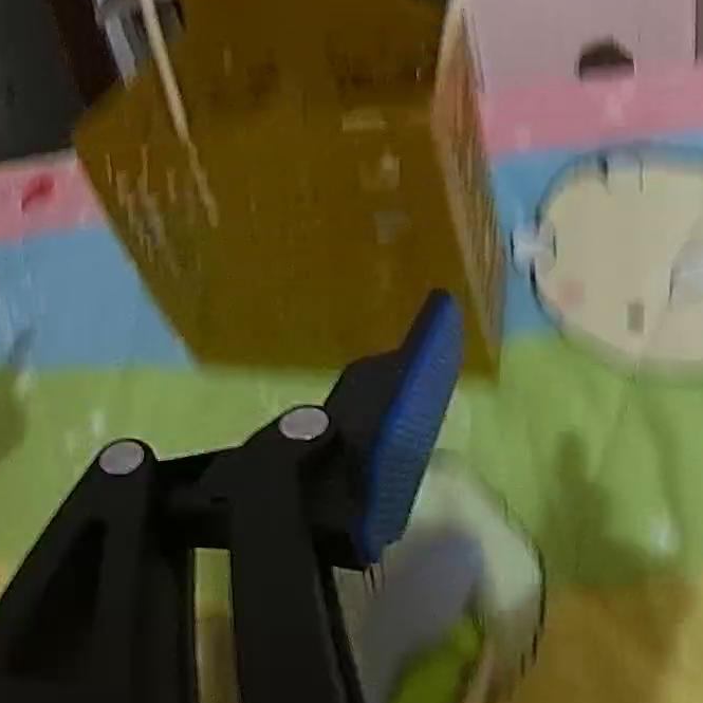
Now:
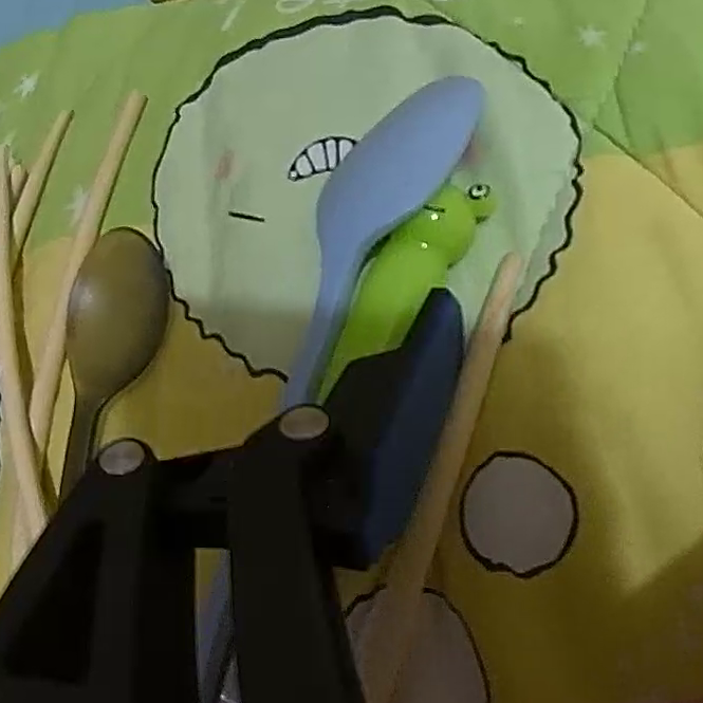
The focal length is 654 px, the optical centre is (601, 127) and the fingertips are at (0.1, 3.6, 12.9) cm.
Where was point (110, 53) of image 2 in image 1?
[170, 420]
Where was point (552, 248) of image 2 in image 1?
[523, 649]
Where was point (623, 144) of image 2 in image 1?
[576, 583]
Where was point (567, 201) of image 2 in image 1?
[535, 624]
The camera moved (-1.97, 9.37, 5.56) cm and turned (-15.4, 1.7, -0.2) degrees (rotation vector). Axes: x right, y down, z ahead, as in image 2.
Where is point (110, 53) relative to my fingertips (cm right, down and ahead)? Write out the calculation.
In image 1: (170, 420)
Lens distortion: too large to triangulate
Depth by eye ≈ 18.8 cm
Right of the camera ≈ -18.0 cm
Down from the camera ≈ -2.7 cm
From the fingertips = (right, down, depth) − fingertips = (-18.0, -2.7, 18.8) − (0.1, 3.6, 12.9) = (-18.1, -6.3, 5.9) cm
If I closed now, would that point be between the fingertips? no
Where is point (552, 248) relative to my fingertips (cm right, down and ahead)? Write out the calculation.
In image 1: (523, 649)
Lens distortion: too large to triangulate
Depth by eye ≈ 13.5 cm
Right of the camera = (x − centre x) × depth ÷ focal length = (552 − 601) × 13.5 ÷ 654 = -1.0 cm
Down from the camera = (y − centre y) × depth ÷ focal length = (248 − 127) × 13.5 ÷ 654 = 2.5 cm
From the fingertips = (right, down, depth) − fingertips = (-1.0, 2.5, 13.5) − (0.1, 3.6, 12.9) = (-1.1, -1.1, 0.6) cm
If I closed now, would that point be between the fingertips? maybe
